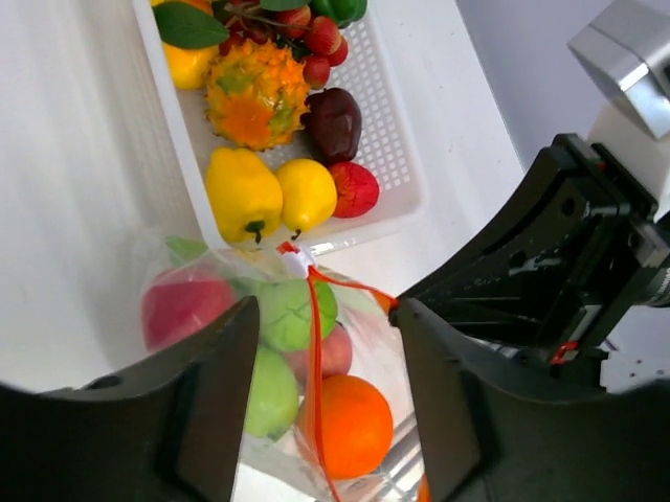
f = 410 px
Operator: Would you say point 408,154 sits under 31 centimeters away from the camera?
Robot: no
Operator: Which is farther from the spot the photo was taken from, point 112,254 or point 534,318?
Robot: point 112,254
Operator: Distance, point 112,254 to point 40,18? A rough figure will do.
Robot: 23 centimeters
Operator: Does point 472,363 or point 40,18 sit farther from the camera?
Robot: point 40,18
